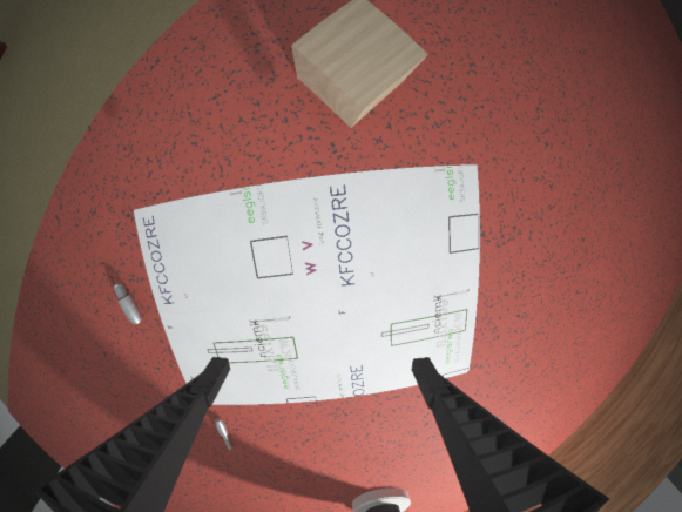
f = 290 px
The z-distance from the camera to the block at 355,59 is 13.6 centimeters.
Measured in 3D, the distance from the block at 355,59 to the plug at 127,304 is 26.6 centimeters.
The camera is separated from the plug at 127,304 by 20.6 centimeters.
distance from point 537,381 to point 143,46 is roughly 174.7 centimeters
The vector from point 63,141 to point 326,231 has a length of 171.2 centimeters.
